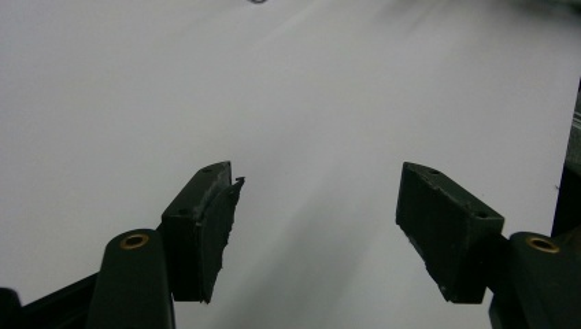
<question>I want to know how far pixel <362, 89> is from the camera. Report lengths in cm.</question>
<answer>It's 25 cm away.</answer>
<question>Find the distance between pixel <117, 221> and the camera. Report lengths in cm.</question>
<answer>Estimated at 18 cm.</answer>
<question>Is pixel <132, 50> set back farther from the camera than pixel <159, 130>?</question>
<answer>Yep</answer>
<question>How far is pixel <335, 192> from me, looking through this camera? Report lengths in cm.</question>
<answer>Close to 20 cm.</answer>
